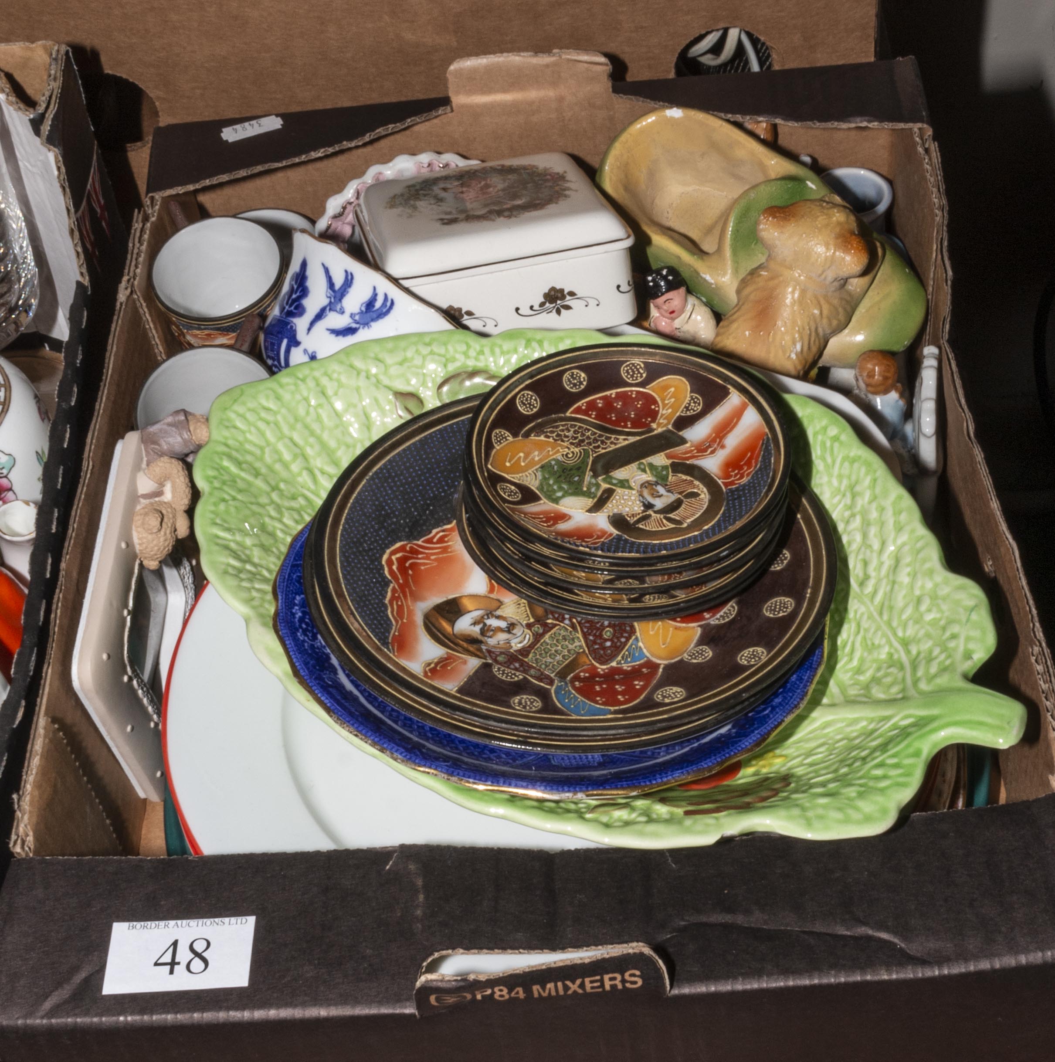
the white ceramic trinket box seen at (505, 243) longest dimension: 0.135 m
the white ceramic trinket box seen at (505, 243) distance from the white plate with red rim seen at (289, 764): 0.270 m
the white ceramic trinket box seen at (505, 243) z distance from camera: 0.802 m
